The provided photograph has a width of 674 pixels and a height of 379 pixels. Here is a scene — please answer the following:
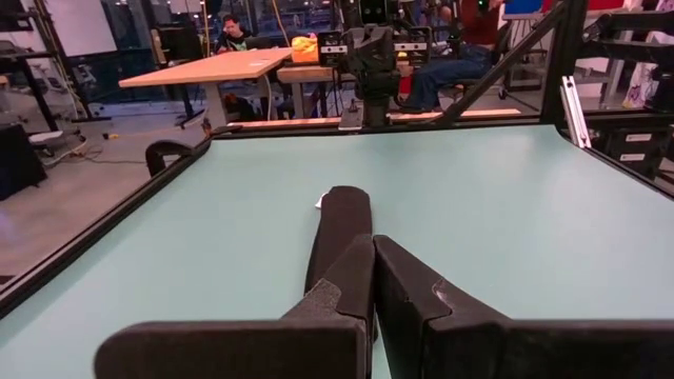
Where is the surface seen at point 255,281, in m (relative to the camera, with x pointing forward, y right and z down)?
(0.383, -0.095, 0.100)

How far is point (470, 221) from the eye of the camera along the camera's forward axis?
46.2 centimetres

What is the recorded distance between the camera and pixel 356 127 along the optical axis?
0.787 m

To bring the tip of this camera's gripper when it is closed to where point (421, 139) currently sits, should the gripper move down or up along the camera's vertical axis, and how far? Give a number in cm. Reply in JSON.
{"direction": "up", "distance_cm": 13.6}

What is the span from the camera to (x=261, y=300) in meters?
0.355

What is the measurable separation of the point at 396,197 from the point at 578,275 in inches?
10.01

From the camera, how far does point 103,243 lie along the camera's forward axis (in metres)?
0.467

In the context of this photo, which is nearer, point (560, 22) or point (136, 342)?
point (136, 342)

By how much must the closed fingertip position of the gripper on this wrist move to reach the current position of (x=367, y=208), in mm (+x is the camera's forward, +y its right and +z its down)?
(348, 26, 3)

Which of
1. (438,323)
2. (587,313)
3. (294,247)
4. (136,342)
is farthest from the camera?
(294,247)

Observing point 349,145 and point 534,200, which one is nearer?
point 534,200

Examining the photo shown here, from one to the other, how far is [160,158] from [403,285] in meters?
0.754

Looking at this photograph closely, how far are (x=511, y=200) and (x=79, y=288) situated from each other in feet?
1.874

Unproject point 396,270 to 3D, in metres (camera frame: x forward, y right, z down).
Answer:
(0.079, 0.013, 0.018)

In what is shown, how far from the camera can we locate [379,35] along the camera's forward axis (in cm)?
54.4

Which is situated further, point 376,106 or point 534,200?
point 376,106

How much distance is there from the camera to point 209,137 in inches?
32.92

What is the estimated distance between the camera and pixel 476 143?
710 mm

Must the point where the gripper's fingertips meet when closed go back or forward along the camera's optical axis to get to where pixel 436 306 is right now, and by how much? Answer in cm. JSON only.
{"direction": "back", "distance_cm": 4.8}

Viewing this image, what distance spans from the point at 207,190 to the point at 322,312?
58.8 centimetres

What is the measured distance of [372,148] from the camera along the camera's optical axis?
71.8cm

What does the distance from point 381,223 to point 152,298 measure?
0.291 metres

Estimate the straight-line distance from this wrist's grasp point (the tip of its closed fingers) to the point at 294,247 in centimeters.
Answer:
33.5

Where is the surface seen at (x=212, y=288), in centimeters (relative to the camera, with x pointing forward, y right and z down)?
(37.6, -14.1, 10.7)

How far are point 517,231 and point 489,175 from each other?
0.542ft

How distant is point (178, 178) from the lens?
25.72 inches

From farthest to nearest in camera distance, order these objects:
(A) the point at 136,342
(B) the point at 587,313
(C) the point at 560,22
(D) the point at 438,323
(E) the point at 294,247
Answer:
1. (C) the point at 560,22
2. (E) the point at 294,247
3. (B) the point at 587,313
4. (D) the point at 438,323
5. (A) the point at 136,342
